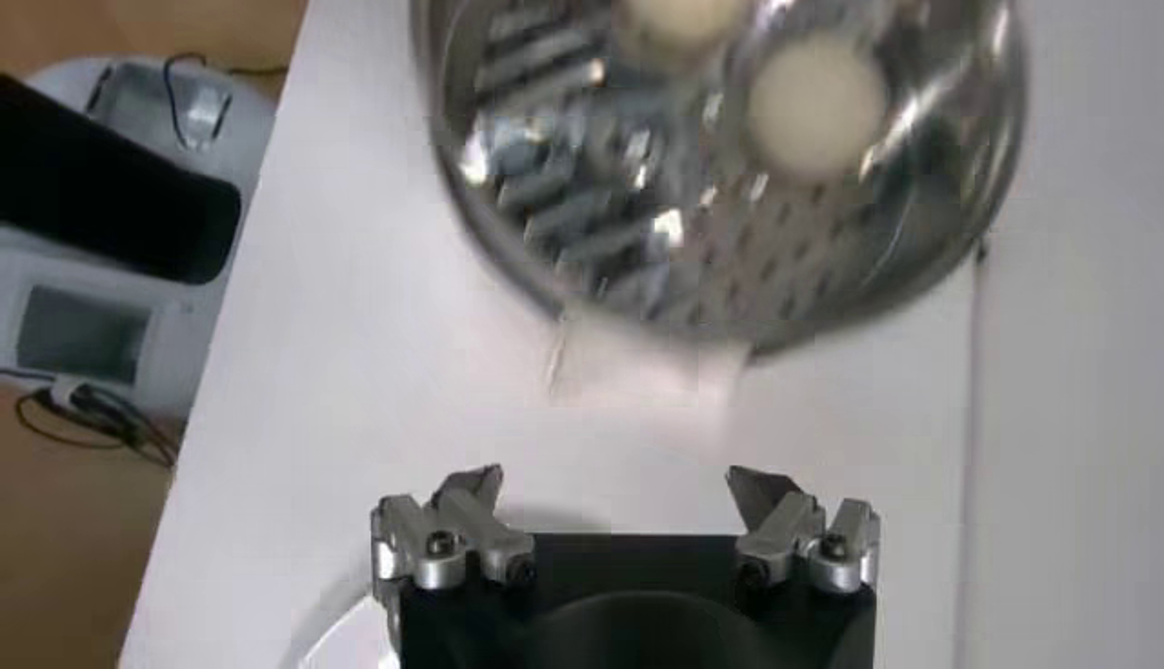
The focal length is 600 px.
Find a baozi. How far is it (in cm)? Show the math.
Pixel: (819, 100)
Opposite edges: (771, 59), (861, 149)
Size in the image = √((861 - 771)² + (149 - 59)²) = 127 px
Physical size ≈ 7.0 cm
Depth = focal length × physical size / size in the image = 600 × 7.0 / 127 = 33.1 cm
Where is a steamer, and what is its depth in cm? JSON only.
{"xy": [601, 219], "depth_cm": 32.7}
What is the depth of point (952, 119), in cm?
30.3
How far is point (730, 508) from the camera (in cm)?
45.5
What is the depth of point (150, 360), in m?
0.88
